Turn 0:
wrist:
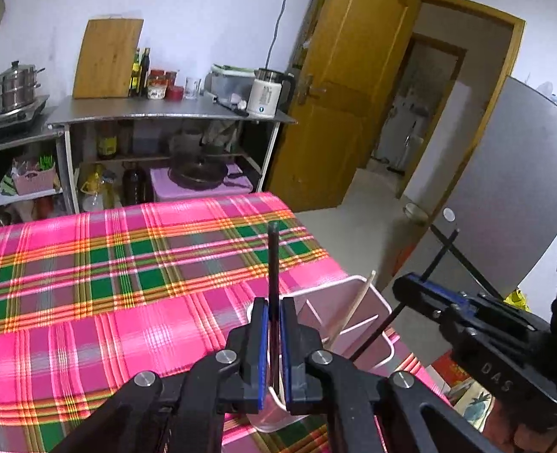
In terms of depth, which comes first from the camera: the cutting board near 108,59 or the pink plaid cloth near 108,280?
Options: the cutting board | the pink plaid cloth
the pink plaid cloth
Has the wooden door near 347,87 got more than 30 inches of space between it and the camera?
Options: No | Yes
Yes
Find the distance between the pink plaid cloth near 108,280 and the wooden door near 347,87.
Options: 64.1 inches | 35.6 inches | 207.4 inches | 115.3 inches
64.1 inches
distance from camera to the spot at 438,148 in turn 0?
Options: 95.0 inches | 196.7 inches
95.0 inches
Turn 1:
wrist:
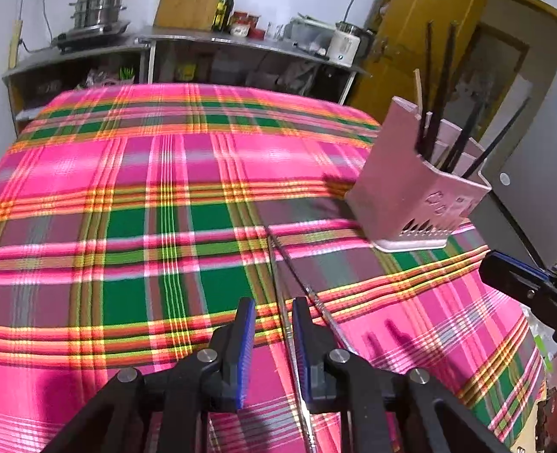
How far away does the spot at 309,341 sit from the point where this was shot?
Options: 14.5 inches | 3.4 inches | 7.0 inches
3.4 inches
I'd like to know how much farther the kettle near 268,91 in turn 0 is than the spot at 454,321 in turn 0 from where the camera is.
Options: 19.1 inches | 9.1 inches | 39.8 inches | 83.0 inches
39.8 inches
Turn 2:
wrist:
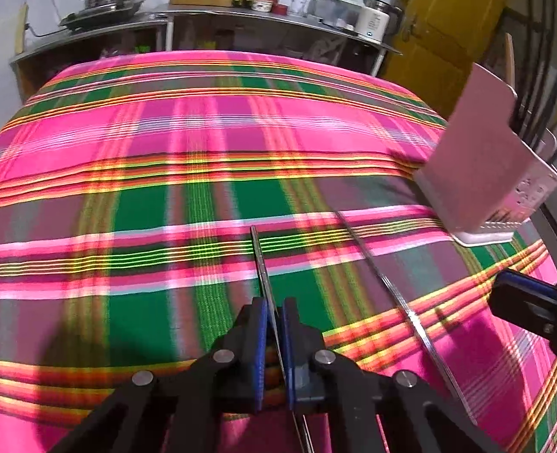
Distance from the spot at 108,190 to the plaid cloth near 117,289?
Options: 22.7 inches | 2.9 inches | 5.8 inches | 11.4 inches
2.9 inches
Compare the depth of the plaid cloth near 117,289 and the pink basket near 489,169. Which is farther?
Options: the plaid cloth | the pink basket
the pink basket
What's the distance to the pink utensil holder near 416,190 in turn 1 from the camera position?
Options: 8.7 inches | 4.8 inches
8.7 inches
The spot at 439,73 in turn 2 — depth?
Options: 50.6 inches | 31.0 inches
50.6 inches
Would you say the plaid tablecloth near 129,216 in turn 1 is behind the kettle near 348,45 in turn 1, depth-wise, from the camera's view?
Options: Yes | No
No
